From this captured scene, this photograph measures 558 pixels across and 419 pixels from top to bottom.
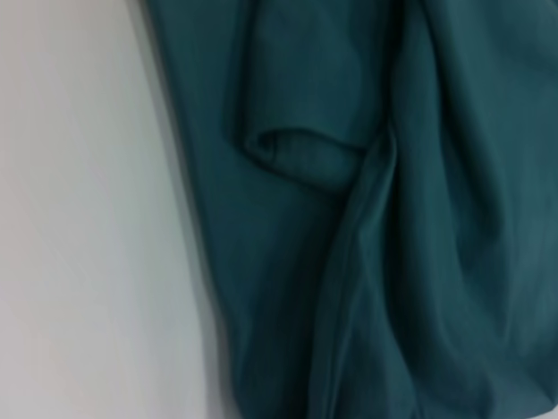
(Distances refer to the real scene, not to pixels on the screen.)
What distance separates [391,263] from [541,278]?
13.3 centimetres

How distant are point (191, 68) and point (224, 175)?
0.04 meters

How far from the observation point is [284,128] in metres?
0.21

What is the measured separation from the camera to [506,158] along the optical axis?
0.989ft

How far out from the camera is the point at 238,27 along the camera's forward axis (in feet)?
0.70

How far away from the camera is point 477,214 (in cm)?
27.0

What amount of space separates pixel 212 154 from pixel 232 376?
3.24 inches

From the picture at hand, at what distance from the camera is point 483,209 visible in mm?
271

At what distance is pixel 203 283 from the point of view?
199 millimetres

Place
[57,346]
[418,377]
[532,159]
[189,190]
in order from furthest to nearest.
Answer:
[532,159] → [418,377] → [189,190] → [57,346]

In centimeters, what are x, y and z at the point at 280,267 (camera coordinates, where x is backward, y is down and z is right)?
(-21.4, 2.3, 0.1)

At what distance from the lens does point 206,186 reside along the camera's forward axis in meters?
0.20

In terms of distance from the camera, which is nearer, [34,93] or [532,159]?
[34,93]

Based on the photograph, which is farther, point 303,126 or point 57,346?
point 303,126

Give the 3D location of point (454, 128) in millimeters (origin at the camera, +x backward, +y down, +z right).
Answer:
(-262, -39, 83)

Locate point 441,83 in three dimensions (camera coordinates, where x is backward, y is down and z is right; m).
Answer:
(-0.256, -0.058, 0.075)

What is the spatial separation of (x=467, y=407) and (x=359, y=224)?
0.10 m

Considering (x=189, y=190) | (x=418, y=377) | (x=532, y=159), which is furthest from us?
(x=532, y=159)

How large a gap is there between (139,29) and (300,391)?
0.15 m

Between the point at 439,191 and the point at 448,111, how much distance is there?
0.131ft

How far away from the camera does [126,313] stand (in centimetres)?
18.1

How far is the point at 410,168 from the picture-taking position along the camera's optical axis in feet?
0.78
